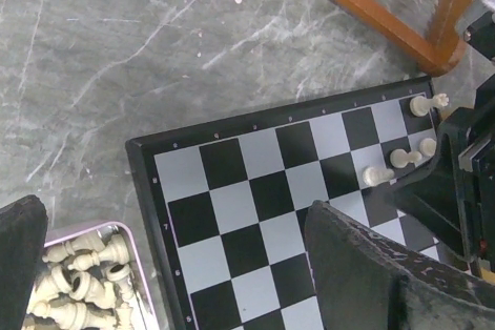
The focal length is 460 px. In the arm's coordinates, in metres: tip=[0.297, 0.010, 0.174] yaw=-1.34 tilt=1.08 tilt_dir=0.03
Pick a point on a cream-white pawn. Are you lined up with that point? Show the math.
Cream-white pawn: at (93, 291)
Where the gripper would land if lowered straight down: (95, 213)
Gap right in the picture: about -0.002 m
Gap up in the picture: about -0.048 m
Picture right, in the arm's axes = (cos(yaw), sin(yaw)) = (cos(-1.34), sin(-1.34)) = (0.229, -0.973)
Picture up, in the arm's axes = (-sin(yaw), cos(yaw)) = (0.973, 0.229)
Move = gap right * picture right + gap up * picture up = -0.002 * (0.229, -0.973) + (-0.048) * (0.973, 0.229) = (-0.047, -0.009) m
Target = tip + move = (0.297, 0.010) + (-0.047, -0.009) = (0.250, 0.001) m
Distance to move = sqrt((-0.047)^2 + (-0.009)^2) = 0.048 m
Lined up (within 0.02 m)? 0.048 >= 0.02, so no
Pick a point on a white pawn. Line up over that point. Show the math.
White pawn: at (420, 104)
Where the gripper would land if lowered straight down: (95, 213)
Gap right in the picture: about 0.265 m
Gap up in the picture: about 0.095 m
Picture right, in the arm's axes = (cos(yaw), sin(yaw)) = (cos(-1.34), sin(-1.34)) = (0.229, -0.973)
Picture up, in the arm's axes = (-sin(yaw), cos(yaw)) = (0.973, 0.229)
Move = gap right * picture right + gap up * picture up = 0.265 * (0.229, -0.973) + 0.095 * (0.973, 0.229) = (0.153, -0.236) m
Target = tip + move = (0.297, 0.010) + (0.153, -0.236) = (0.450, -0.226) m
Distance to move = sqrt(0.153^2 + (-0.236)^2) = 0.281 m
Lined up already (within 0.02 m)? 0.281 >= 0.02, so no
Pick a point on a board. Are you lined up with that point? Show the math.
Board: at (231, 174)
Where the gripper would land if lowered straight down: (95, 213)
Gap right in the picture: about 0.092 m
Gap up in the picture: about 0.029 m
Picture right, in the arm's axes = (cos(yaw), sin(yaw)) = (cos(-1.34), sin(-1.34)) = (0.229, -0.973)
Picture up, in the arm's axes = (-sin(yaw), cos(yaw)) = (0.973, 0.229)
Move = gap right * picture right + gap up * picture up = 0.092 * (0.229, -0.973) + 0.029 * (0.973, 0.229) = (0.049, -0.083) m
Target = tip + move = (0.297, 0.010) + (0.049, -0.083) = (0.346, -0.073) m
Distance to move = sqrt(0.049^2 + (-0.083)^2) = 0.096 m
Lined up (within 0.02 m)? 0.096 >= 0.02, so no
